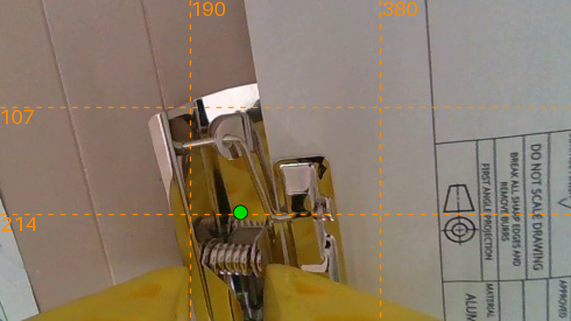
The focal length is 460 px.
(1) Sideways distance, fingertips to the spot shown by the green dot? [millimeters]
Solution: 2 millimetres to the right
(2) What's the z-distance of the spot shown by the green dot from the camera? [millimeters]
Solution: ~93 millimetres
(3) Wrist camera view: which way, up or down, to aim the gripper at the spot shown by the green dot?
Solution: Up
